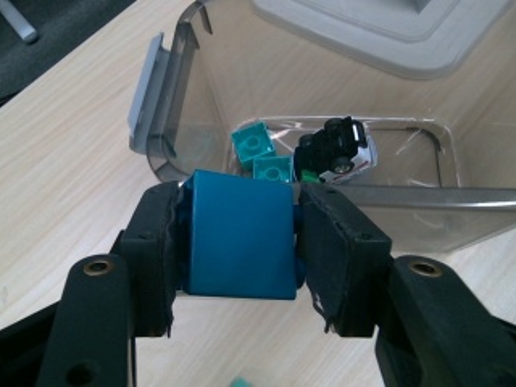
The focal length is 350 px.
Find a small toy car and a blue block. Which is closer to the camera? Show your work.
Small toy car: pixel (336, 153), depth ≈ 26.6 cm
Blue block: pixel (241, 260), depth ≈ 9.5 cm
Compare the depths: 9.5 < 26.6
Closer: blue block
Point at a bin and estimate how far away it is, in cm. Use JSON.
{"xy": [213, 86], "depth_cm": 29.3}
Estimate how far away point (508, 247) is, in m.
0.257
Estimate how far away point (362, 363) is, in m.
0.244
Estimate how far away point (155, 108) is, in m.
0.215
